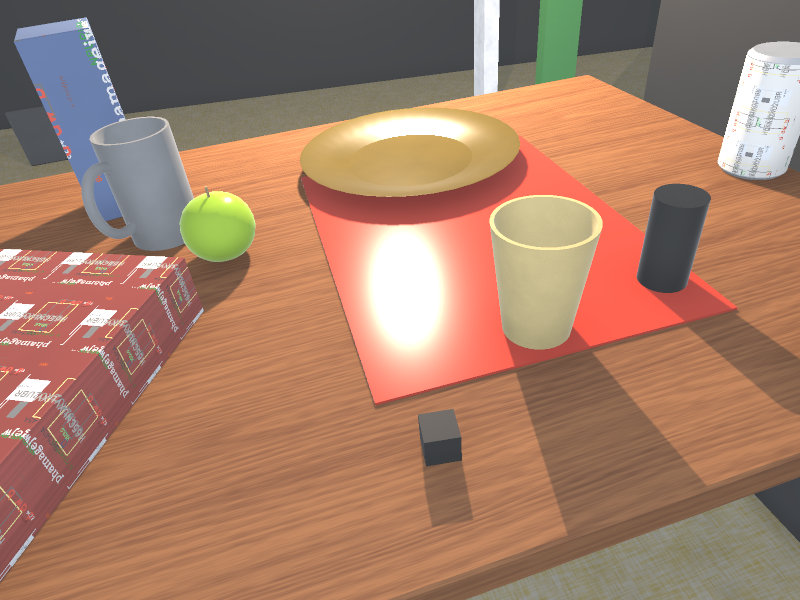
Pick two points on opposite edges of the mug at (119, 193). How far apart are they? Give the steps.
True size ~ 9.6 cm
Edges: (84, 205), (184, 171)
Apparent size = sqrt((184 - 84)**2 + (205 - 171)**2) = 106 px
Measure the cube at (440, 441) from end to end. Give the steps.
True size ~ 3.2 cm
Edges: (436, 411), (444, 463)
Apparent size = sqrt((444 - 436)**2 + (463 - 411)**2) = 53 px
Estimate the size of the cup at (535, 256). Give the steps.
True size ~ 10.8 cm
Edges: (511, 339), (554, 195)
Apparent size = sqrt((554 - 511)**2 + (339 - 195)**2) = 150 px
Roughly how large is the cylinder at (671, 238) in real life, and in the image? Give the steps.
True size ~ 8.5 cm
Edges: (658, 291), (685, 184)
Apparent size = sqrt((685 - 658)**2 + (291 - 184)**2) = 110 px
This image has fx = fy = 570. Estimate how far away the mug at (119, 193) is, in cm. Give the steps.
Depth = focal length * true size / apparent size = 570 * 9.6 / 106 = 51.6 cm
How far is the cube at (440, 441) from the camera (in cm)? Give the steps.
Depth = focal length * true size / apparent size = 570 * 3.2 / 53 = 34.4 cm
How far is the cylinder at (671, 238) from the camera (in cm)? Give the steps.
Depth = focal length * true size / apparent size = 570 * 8.5 / 110 = 44.0 cm
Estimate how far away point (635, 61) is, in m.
2.908
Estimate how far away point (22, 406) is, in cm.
33.6
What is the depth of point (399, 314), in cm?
46.1
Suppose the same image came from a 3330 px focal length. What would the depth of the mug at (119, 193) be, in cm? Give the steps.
Depth = focal length * true size / apparent size = 3330 * 9.6 / 106 = 301.6 cm
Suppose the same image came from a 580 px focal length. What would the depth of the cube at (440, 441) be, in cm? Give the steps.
Depth = focal length * true size / apparent size = 580 * 3.2 / 53 = 35.0 cm
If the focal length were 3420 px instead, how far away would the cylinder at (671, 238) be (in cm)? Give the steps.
Depth = focal length * true size / apparent size = 3420 * 8.5 / 110 = 264.3 cm
